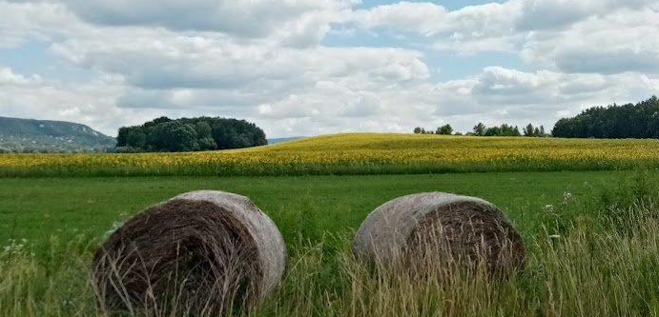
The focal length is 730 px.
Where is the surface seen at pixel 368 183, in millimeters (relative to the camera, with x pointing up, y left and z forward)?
(-915, -1437, 26919)

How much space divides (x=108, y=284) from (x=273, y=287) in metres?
1.56

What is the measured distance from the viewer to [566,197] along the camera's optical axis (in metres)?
13.5

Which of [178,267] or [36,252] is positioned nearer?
[178,267]

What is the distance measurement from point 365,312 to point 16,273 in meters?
3.52

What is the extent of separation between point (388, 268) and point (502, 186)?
59.5 feet

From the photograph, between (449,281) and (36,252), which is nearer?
(449,281)

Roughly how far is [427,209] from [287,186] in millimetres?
18403

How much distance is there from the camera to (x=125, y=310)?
663 cm

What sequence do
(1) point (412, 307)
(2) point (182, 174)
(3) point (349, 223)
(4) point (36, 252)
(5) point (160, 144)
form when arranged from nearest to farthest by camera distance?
(1) point (412, 307), (4) point (36, 252), (3) point (349, 223), (2) point (182, 174), (5) point (160, 144)

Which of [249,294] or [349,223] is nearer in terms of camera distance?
[249,294]

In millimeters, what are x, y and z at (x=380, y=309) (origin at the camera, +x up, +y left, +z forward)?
(-1280, -435, 6151)

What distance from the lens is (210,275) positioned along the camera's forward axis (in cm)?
686

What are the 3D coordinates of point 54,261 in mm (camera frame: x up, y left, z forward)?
(-1150, 3064, 8155)

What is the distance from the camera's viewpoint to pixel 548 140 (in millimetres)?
58817

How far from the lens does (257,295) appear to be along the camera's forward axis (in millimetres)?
6864

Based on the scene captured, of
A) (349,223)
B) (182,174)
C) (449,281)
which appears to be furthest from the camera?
(182,174)

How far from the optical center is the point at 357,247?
29.4 ft

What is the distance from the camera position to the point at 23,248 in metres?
10.9

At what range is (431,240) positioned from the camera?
7990 millimetres

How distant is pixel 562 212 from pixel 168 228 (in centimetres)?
813

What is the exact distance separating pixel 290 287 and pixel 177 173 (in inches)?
1011

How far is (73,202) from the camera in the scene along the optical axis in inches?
817
